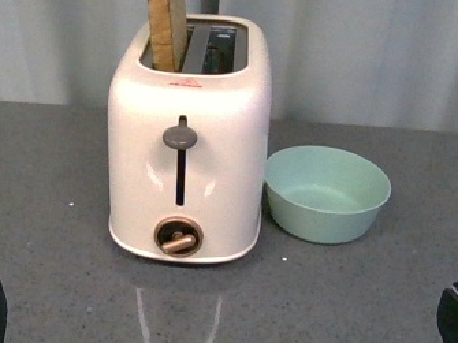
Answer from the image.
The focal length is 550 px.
Input: To grasp the cream toaster, what opening width is needed?
Output: 11.9 cm
Input: Work out whether the cream toaster or the mint green bowl is the more distant one.
Output: The mint green bowl
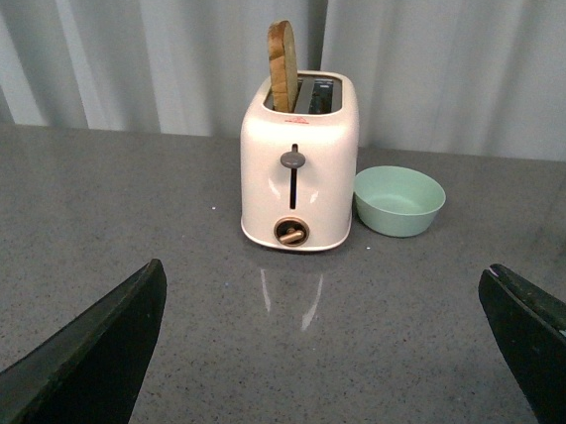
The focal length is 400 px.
Input: Work out whether the cream toaster or the mint green bowl is the more distant one.
Output: The mint green bowl
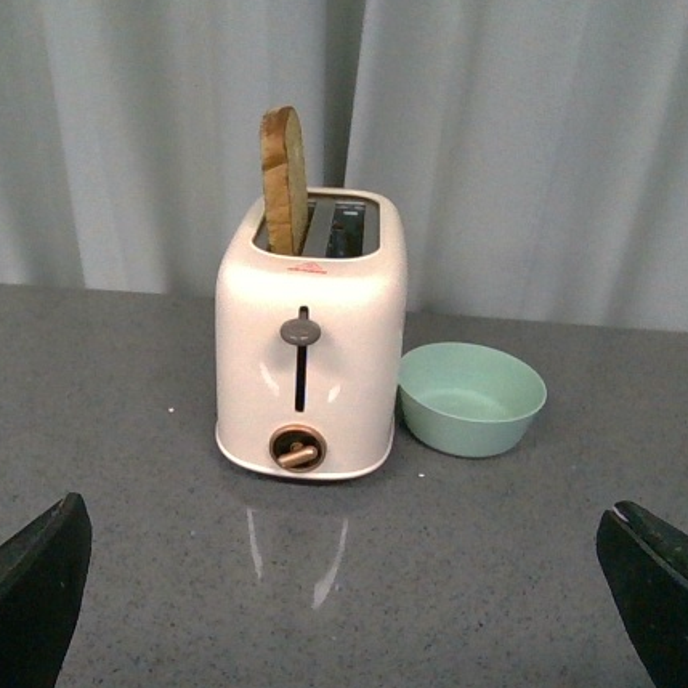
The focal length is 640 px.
Input: Work out whether the cream toaster or the mint green bowl is the more distant one.
Output: The mint green bowl
